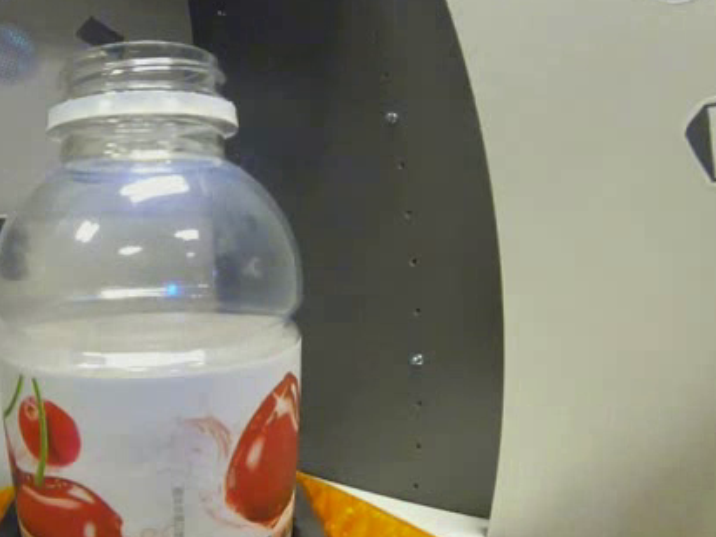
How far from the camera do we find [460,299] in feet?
1.01

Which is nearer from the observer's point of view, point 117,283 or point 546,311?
point 117,283

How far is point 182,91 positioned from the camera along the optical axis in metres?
0.10

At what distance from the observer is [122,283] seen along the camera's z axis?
0.09m

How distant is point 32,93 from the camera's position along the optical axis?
1.152ft

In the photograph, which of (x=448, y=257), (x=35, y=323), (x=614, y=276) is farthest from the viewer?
(x=448, y=257)

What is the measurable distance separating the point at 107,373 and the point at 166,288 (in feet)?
0.07

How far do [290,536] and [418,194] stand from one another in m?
0.24

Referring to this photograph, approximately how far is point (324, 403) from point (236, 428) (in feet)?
1.00

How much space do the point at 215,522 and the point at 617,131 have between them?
0.771 ft

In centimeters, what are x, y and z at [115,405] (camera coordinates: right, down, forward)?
(-3.8, 2.7, 8.2)

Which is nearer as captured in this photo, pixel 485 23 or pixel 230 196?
pixel 230 196

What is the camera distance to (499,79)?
10.57 inches

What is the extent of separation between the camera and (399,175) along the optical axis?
1.087 feet

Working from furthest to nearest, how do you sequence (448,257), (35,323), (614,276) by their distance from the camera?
(448,257) > (614,276) > (35,323)

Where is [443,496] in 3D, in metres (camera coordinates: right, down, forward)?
(0.064, 0.157, 0.318)

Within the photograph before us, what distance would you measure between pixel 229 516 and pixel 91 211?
0.233 feet

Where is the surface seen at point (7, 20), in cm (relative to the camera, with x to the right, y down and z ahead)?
(-26.7, -23.3, 33.6)

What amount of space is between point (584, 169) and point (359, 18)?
19.3 cm

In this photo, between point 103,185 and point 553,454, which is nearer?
point 103,185

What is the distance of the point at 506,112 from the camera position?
0.27 meters

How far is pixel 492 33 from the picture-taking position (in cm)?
26.5

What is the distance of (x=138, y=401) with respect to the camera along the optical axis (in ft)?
0.27
